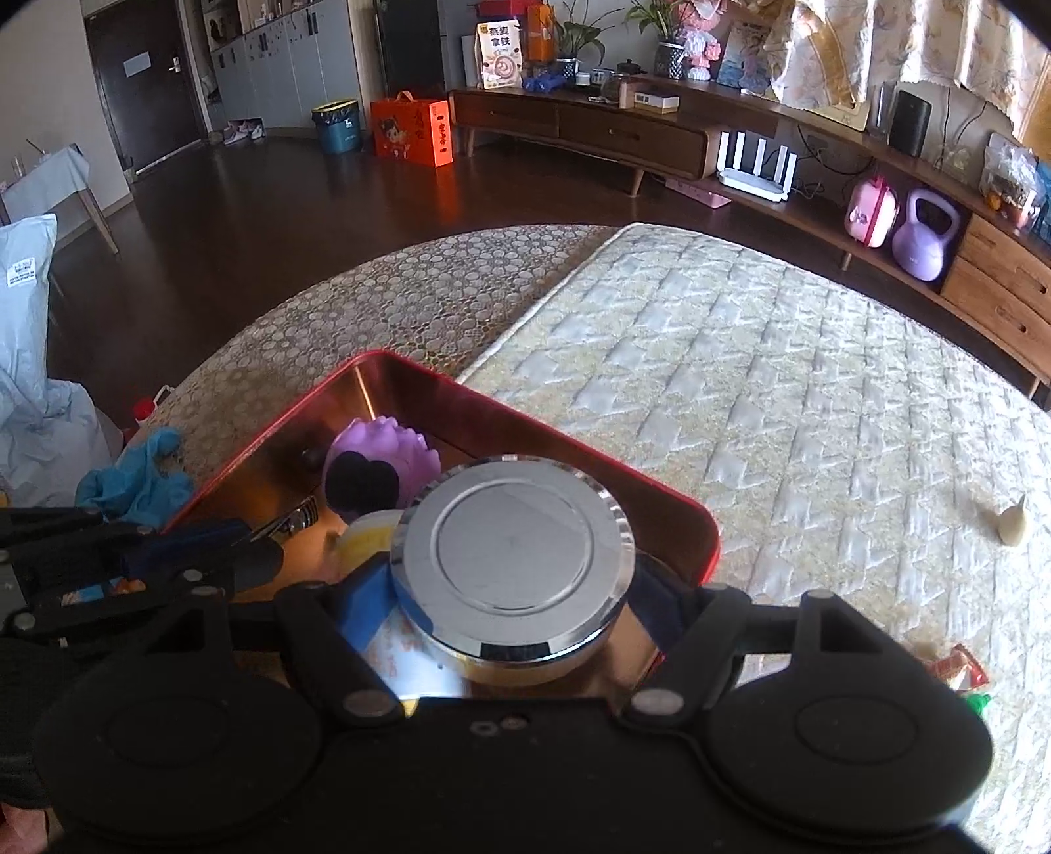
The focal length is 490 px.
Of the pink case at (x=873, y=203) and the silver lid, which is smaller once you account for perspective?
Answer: the silver lid
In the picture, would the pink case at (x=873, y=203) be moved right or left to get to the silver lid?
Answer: left
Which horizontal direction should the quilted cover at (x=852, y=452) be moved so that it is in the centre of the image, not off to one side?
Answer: left
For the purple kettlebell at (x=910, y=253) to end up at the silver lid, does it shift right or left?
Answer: left
